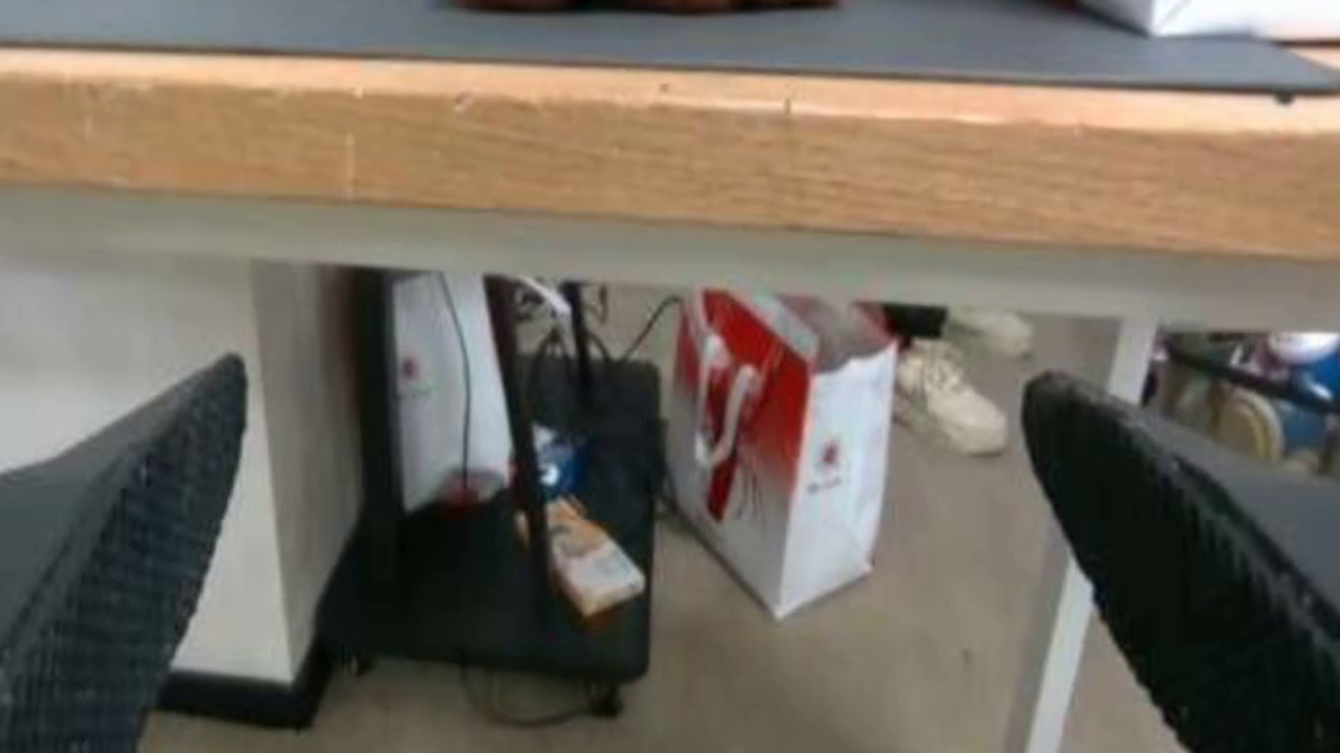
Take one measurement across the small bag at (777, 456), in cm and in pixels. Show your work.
Actual size ≈ 34.8 cm
Opposite edges: (668, 446), (885, 466)
Size in the image = √((885 - 668)² + (466 - 446)²) = 218 px
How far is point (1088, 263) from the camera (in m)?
0.217
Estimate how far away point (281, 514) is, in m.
1.142
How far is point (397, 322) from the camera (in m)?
1.261
